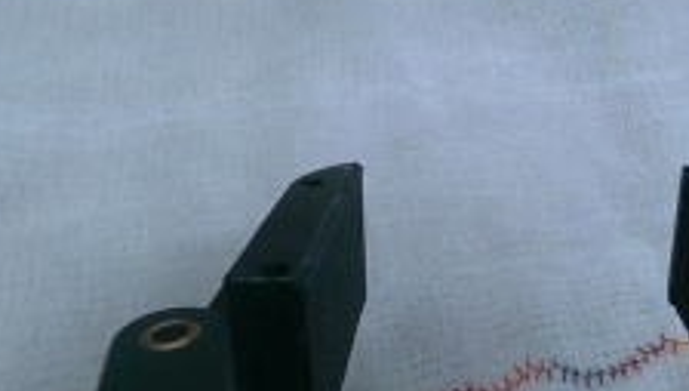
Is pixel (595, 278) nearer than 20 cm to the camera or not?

Yes.

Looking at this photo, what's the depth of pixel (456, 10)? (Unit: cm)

18.3

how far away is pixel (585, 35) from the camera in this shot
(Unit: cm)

17.8

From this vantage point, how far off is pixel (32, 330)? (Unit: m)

0.127

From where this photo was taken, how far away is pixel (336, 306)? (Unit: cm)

8.5

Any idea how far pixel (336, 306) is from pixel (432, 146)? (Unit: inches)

3.1

